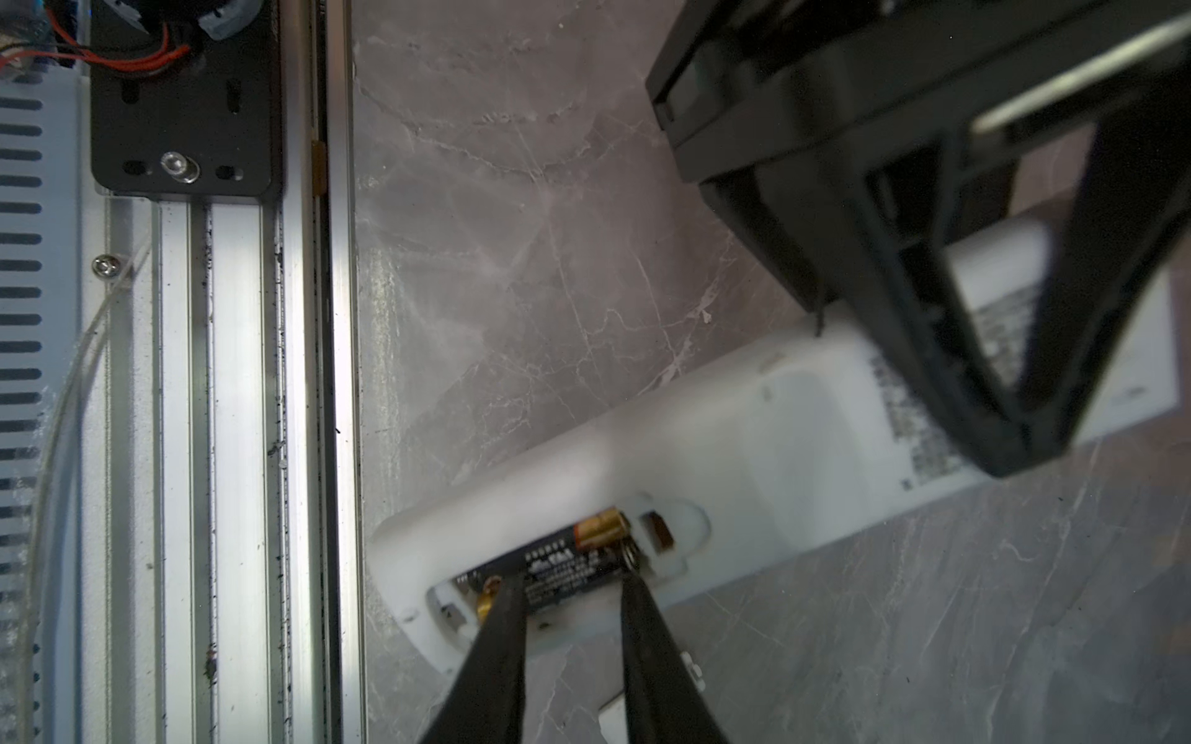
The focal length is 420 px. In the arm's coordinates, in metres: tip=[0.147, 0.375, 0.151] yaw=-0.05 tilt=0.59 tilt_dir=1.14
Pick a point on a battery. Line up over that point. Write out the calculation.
Battery: at (557, 566)
Where the gripper would land: (568, 582)
Gap right in the image ≈ -0.002 m
Gap up in the image ≈ 0.004 m
Image right, in the arm's axes = (cos(yaw), sin(yaw)) = (cos(-0.05), sin(-0.05)) = (0.999, -0.050)
Image up, in the arm's axes = (-sin(yaw), cos(yaw)) = (0.050, 0.999)
Move = gap right × image right + gap up × image up = -0.002 × (0.999, -0.050) + 0.004 × (0.050, 0.999) = (-0.002, 0.004) m
New position = tip + move = (0.147, 0.375) + (-0.002, 0.004) = (0.145, 0.379) m
Length of the move = √((-0.002)² + 0.004²) = 0.004 m
Lined up before the move (within 0.02 m)? 0.004 < 0.02, so yes
